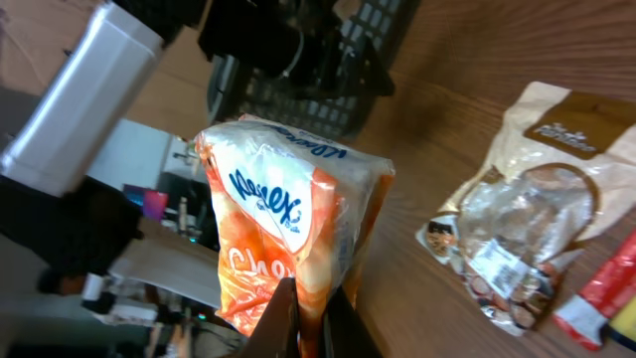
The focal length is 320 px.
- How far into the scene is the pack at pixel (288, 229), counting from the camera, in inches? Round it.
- 3 inches.
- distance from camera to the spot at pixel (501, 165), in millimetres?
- 347 millimetres.
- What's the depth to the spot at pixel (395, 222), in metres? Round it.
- 0.50 metres.
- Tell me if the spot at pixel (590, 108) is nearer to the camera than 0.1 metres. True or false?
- False.
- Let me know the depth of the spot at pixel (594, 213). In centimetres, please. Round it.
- 27 centimetres.
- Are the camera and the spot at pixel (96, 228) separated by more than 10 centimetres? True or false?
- True.
